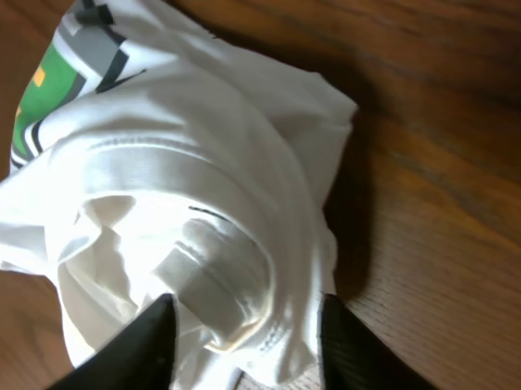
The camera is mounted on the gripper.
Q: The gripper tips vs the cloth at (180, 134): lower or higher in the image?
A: In the image, the gripper tips appear lower than the cloth at (180, 134).
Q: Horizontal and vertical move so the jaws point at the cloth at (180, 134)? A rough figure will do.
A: That's 22 mm left and 41 mm up.
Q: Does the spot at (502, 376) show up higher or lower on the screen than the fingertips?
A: The spot at (502, 376) is lower in the picture.
